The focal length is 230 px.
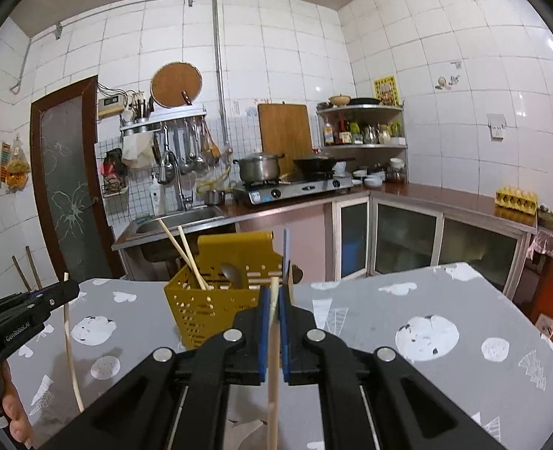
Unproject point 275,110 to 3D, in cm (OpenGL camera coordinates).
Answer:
(-0.7, 89.2, -161.5)

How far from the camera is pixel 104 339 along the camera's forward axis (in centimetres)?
29.3

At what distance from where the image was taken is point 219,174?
153.6 cm

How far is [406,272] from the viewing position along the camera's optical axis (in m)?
0.431

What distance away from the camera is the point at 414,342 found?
0.253 m

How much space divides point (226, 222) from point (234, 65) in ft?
4.136

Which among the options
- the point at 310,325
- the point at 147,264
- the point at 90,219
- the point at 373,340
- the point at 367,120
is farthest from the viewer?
the point at 367,120

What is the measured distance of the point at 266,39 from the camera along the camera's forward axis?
144.7 cm

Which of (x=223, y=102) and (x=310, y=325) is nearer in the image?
(x=310, y=325)

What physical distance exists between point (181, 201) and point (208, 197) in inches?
7.51

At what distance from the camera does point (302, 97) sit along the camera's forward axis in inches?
67.17

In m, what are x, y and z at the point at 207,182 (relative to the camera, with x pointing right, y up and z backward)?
(-0.471, 0.293, -1.496)

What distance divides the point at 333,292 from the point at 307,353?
0.359 m

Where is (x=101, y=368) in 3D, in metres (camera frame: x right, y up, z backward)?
(-0.282, -0.228, -0.228)

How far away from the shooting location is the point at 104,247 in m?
1.303

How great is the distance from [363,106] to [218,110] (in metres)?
1.104

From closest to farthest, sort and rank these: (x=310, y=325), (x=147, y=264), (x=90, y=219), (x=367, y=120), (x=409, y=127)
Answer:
(x=310, y=325) < (x=147, y=264) < (x=90, y=219) < (x=409, y=127) < (x=367, y=120)

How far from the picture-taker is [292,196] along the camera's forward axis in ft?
4.252

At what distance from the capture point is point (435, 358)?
214 millimetres

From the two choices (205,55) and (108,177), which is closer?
(108,177)

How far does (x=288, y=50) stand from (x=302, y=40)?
23.2 cm

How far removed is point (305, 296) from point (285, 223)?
86.4cm
